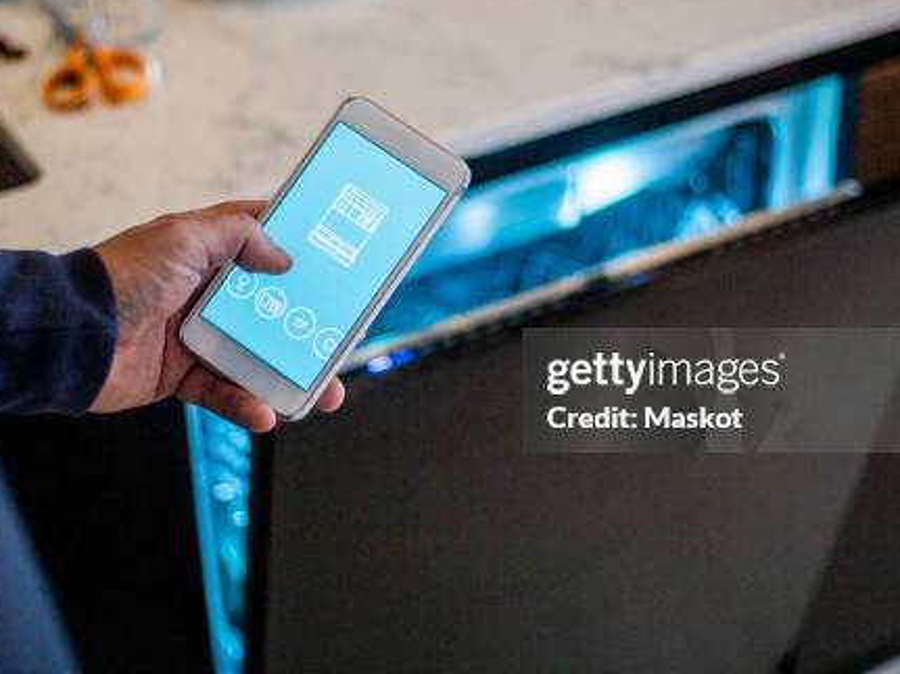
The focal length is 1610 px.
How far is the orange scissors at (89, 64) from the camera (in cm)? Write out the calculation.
Edge pixels: (42, 84), (150, 84)
Actual size across the line of sight ≈ 8.3 cm
Size in pixels = 150 - 42 = 108 px
Distance = focal length · actual size / size in pixels = 1610 · 8.3 / 108 = 123.7 cm
